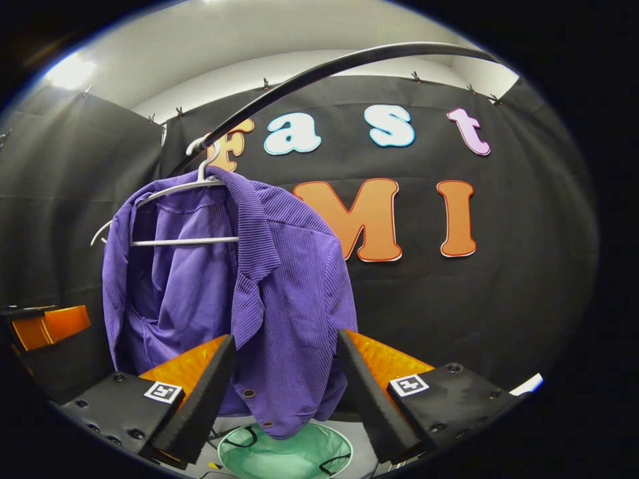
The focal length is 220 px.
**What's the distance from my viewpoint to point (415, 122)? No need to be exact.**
78 centimeters.

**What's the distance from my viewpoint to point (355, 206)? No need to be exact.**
77 centimeters.

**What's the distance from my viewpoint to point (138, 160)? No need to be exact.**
73 centimeters.

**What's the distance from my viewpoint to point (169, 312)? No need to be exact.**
26 centimeters.

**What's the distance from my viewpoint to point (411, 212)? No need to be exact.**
76 centimeters.

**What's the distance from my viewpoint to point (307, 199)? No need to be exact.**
79 centimeters.

